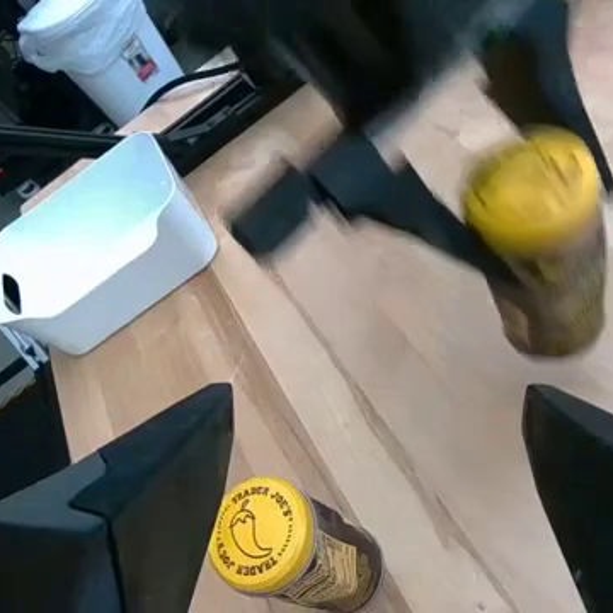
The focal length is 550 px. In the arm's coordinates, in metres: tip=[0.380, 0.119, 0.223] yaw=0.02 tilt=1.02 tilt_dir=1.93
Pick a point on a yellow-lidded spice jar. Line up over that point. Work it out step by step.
Yellow-lidded spice jar: at (533, 211)
Spot straight below the gripper: (558, 564)
Gap right in the image ≈ 0.036 m (measured in the arm's xy plane; from this camera angle, the point appears left of the landing spot)
Gap up in the image ≈ 0.089 m
Image right, in the arm's axes = (cos(yaw), sin(yaw)) = (cos(0.02), sin(0.02)) = (1.000, 0.020)
Image up, in the arm's axes = (-sin(yaw), cos(yaw)) = (-0.020, 1.000)
Move = gap right * image right + gap up * image up = 0.036 * (1.000, 0.020) + 0.089 * (-0.020, 1.000) = (0.034, 0.090) m
Goal = tip + move = (0.380, 0.119) + (0.034, 0.090) = (0.414, 0.209) m
Distance to move = sqrt(0.034^2 + 0.090^2) = 0.096 m
Already lined up (within 0.02 m)? 0.096 >= 0.02, so no
